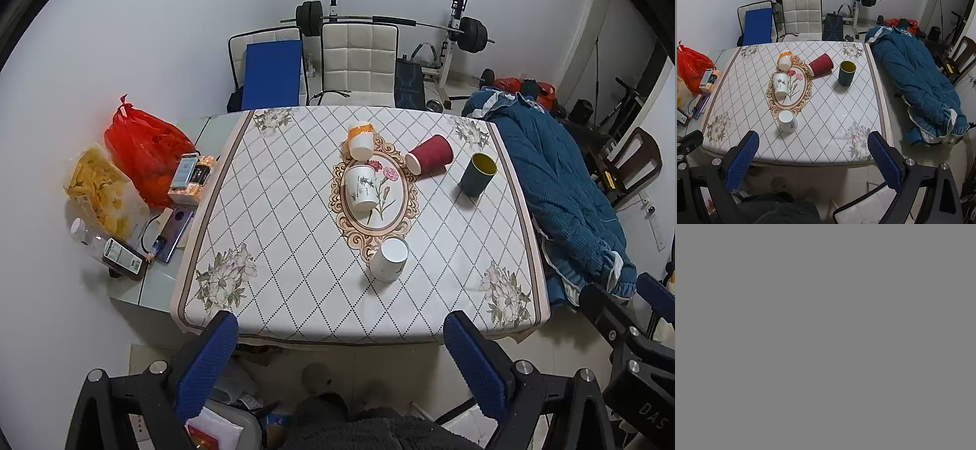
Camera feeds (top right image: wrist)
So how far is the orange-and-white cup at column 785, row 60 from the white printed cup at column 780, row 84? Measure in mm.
152

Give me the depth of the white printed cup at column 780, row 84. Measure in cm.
60.6

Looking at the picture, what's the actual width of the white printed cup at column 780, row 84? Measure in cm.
6.4

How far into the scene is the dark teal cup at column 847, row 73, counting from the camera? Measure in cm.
58.0

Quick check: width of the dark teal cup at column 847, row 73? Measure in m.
0.069

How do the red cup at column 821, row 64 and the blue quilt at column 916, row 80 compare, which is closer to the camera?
red cup

